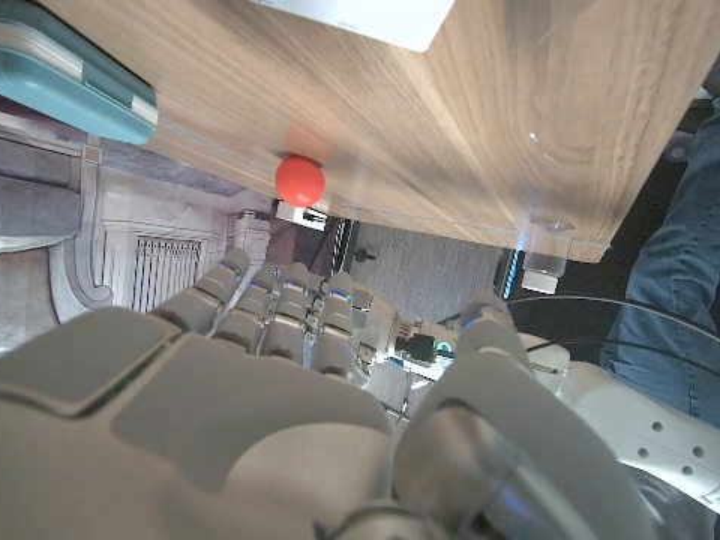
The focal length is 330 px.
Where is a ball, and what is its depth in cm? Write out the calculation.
Location: (300, 179)
Edges: (275, 181), (324, 181)
Apparent size = 324 − 275 = 49 px
Physical size ≈ 5.8 cm
Depth = focal length × physical size ÷ apparent size = 330 × 5.8 ÷ 49 = 39.1 cm
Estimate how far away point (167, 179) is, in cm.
65.8
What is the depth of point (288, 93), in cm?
23.4
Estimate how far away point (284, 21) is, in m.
0.16
